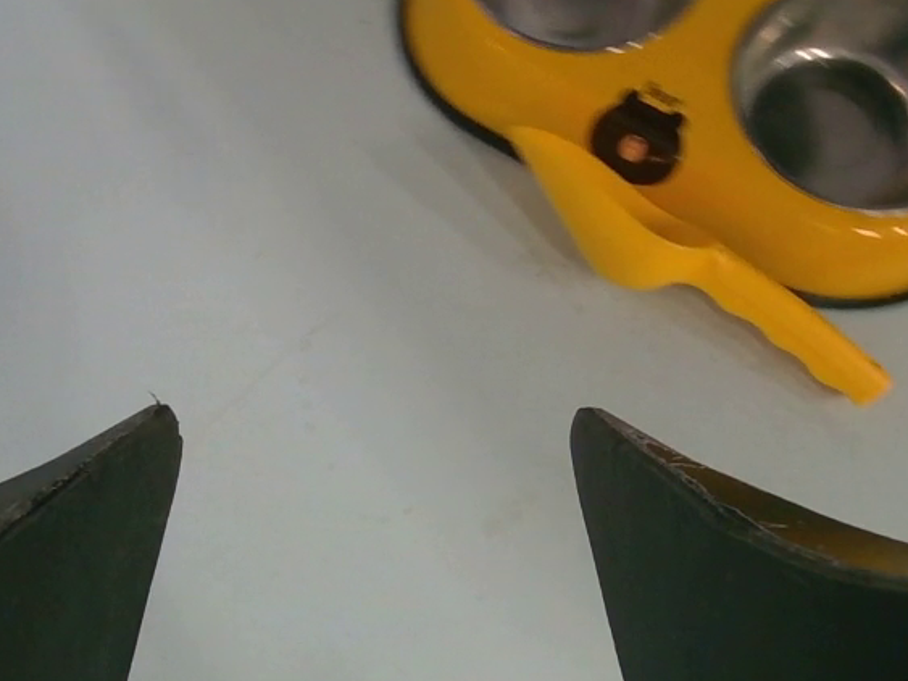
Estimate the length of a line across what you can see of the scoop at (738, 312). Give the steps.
Physical span ≈ 20.7 cm
Edge pixels: (532, 170), (870, 402)
Span in pixels = sqrt((870 - 532)^2 + (402 - 170)^2) = 410 px
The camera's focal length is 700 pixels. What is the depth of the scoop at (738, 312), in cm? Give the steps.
Depth = focal length * physical span / span in pixels = 700 * 20.7 / 410 = 35.3 cm
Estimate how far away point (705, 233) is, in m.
0.36
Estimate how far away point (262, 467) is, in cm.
37.8
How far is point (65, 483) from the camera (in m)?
0.10
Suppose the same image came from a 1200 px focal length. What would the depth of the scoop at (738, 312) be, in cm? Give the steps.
Depth = focal length * physical span / span in pixels = 1200 * 20.7 / 410 = 60.6 cm
